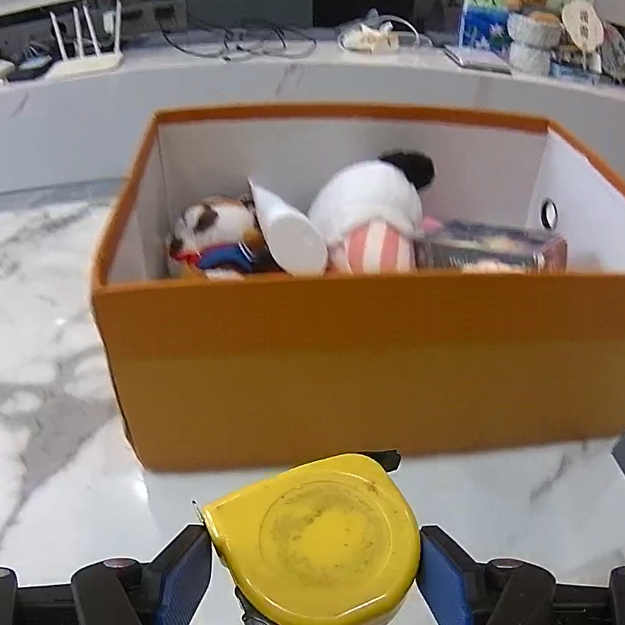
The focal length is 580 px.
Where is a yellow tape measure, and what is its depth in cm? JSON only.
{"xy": [326, 548], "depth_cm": 13.7}
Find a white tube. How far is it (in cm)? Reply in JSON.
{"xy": [286, 229], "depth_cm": 30.7}
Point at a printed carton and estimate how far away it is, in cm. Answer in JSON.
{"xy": [491, 247], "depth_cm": 32.7}
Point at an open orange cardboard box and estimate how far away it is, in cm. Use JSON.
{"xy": [391, 365], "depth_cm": 24.5}
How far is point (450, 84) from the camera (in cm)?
126.2
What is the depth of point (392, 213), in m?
0.341
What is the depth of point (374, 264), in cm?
32.8
